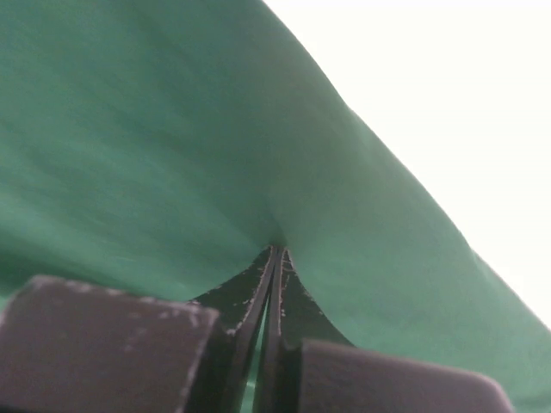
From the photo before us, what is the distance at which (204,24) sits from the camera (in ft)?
0.37

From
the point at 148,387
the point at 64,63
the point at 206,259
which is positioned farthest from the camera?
the point at 206,259

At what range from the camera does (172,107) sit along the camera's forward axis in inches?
4.88

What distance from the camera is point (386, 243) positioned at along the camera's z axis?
0.16 m

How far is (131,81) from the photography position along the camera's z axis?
0.383 ft

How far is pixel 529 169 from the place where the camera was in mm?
175

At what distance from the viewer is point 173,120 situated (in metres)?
0.13

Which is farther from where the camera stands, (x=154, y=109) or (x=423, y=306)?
(x=423, y=306)

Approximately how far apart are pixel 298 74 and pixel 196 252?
8.4 cm

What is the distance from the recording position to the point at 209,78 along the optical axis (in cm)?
12.1

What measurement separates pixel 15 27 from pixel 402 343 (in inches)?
7.80

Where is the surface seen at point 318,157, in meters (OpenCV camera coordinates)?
(0.017, -0.022, 0.138)

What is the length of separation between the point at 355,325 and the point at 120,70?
149mm

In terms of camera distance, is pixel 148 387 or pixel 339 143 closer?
pixel 148 387

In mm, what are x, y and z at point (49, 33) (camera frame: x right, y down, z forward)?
(-69, -55, 102)

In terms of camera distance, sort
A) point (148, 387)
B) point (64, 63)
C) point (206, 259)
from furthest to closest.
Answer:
point (206, 259)
point (64, 63)
point (148, 387)

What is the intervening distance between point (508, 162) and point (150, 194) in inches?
6.82

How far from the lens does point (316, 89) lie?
129 mm

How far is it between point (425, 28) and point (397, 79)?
0.02 meters

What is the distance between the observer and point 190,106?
0.410 ft

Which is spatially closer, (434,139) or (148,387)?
(148,387)

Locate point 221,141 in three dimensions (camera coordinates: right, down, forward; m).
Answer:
(-0.022, -0.027, 0.132)
